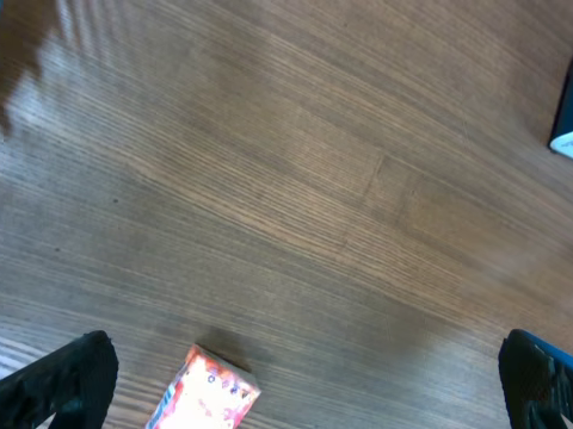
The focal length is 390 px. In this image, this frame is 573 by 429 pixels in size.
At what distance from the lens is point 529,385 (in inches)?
3.17

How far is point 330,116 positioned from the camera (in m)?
0.295

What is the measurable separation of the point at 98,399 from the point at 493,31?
39.0 centimetres

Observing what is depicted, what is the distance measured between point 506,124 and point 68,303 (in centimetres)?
37.5

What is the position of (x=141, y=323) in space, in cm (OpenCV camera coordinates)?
(-9.7, 7.3, 26.5)

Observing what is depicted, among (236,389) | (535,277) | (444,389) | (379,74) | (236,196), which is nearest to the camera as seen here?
(236,389)

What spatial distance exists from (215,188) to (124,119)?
2.88 inches

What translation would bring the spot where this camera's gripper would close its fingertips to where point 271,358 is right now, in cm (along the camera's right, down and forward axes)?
(-1.6, 7.3, 19.3)

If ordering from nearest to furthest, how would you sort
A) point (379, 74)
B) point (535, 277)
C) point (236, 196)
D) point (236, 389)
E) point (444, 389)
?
point (236, 389), point (236, 196), point (379, 74), point (444, 389), point (535, 277)

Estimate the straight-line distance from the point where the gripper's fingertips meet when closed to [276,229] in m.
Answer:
0.194

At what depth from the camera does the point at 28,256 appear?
248 mm

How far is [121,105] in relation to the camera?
0.259m

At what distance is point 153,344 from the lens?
26.7cm

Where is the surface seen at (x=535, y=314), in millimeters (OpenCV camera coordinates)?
(237, 95, 352)

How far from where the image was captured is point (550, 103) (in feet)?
1.150

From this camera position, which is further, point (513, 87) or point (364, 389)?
point (513, 87)

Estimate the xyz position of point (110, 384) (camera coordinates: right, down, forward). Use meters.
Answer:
(-0.043, 0.042, 0.097)

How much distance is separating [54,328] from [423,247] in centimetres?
27.4

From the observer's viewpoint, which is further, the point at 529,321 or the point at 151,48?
the point at 529,321

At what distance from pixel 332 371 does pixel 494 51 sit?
30.9 cm

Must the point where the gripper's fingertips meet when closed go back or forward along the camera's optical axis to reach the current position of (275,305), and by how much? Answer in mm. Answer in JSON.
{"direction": "forward", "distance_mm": 193}

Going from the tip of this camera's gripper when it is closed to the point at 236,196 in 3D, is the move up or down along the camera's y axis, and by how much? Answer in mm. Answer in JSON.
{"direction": "up", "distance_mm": 47}

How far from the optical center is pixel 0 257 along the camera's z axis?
0.244m

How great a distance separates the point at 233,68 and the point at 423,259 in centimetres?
21.2

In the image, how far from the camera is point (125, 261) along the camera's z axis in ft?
0.859

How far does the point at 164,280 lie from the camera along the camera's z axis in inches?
10.56
